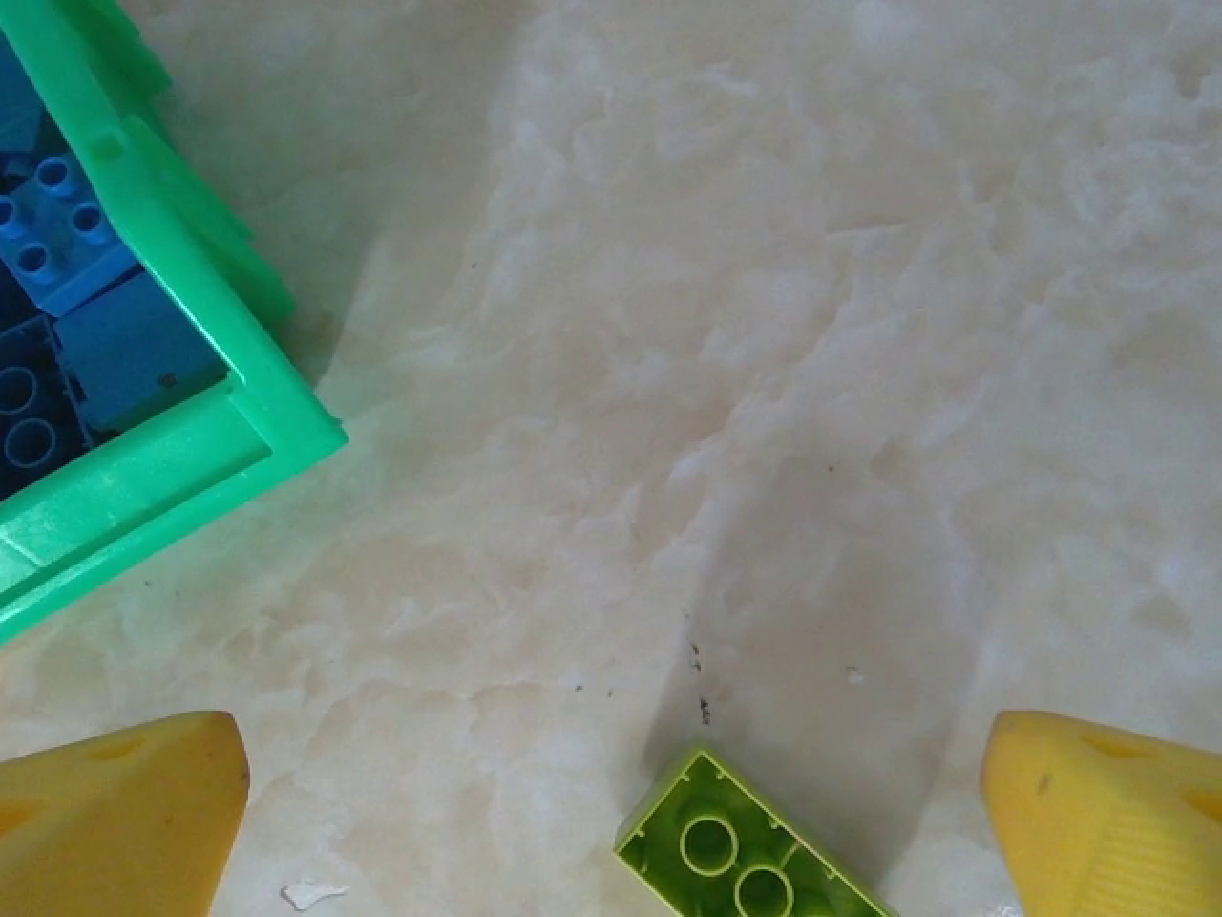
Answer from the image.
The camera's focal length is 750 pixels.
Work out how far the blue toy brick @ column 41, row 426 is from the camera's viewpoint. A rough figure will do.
That's 19 centimeters.
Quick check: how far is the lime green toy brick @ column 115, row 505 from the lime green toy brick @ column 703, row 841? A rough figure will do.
Straight line: 16 centimeters.
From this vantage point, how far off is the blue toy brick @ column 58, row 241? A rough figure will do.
Approximately 18 centimeters.
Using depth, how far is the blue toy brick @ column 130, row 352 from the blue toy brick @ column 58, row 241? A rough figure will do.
I get 3 centimeters.
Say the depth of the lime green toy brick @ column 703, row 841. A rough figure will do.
I'd estimate 17 centimeters.
